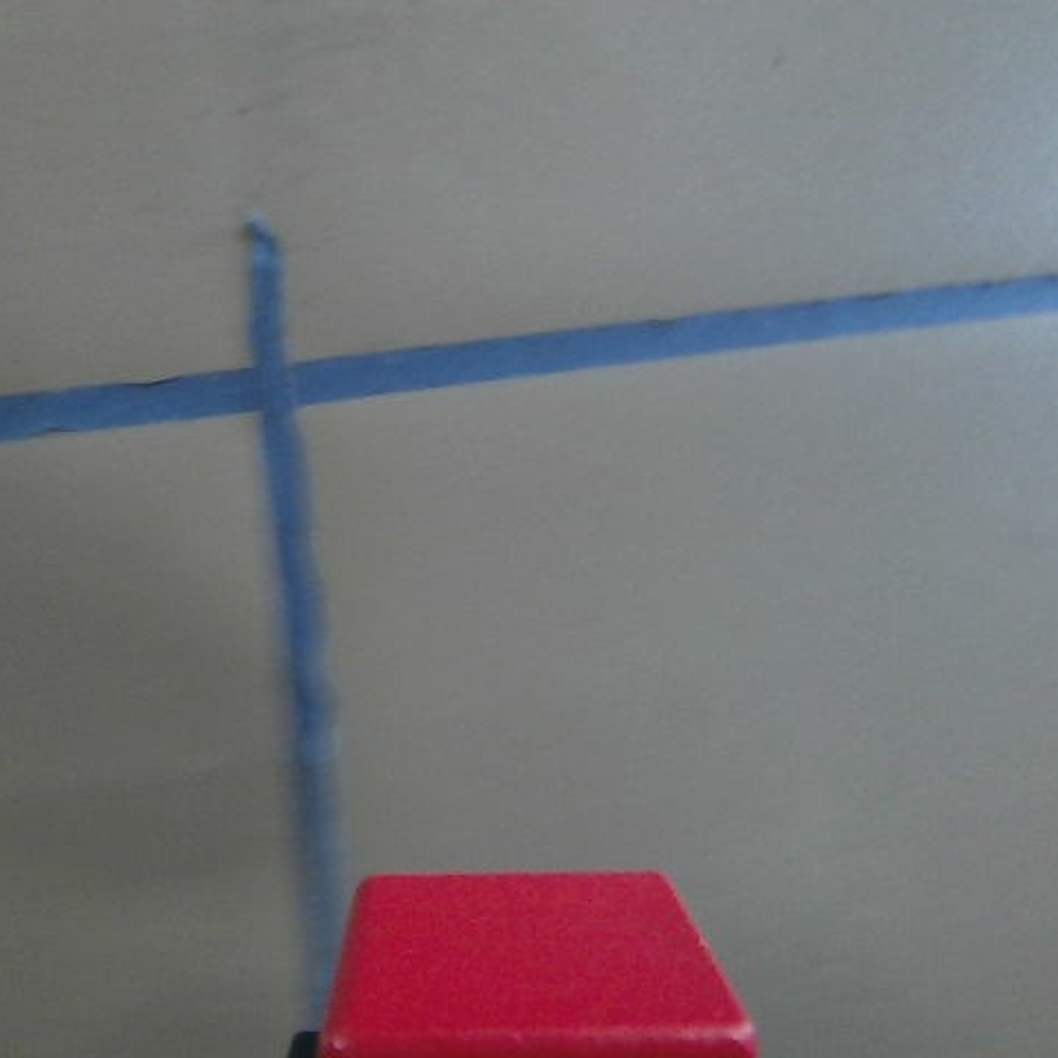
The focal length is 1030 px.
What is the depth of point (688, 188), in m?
0.251
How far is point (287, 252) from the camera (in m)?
0.233
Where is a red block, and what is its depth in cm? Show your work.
Location: (459, 964)
Edges: (340, 965), (717, 965)
Span in pixels = 717 - 340 = 377 px
Physical span ~ 4.8 cm
Distance = focal length * physical span / span in pixels = 1030 * 4.8 / 377 = 13.1 cm
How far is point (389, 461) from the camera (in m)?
0.237
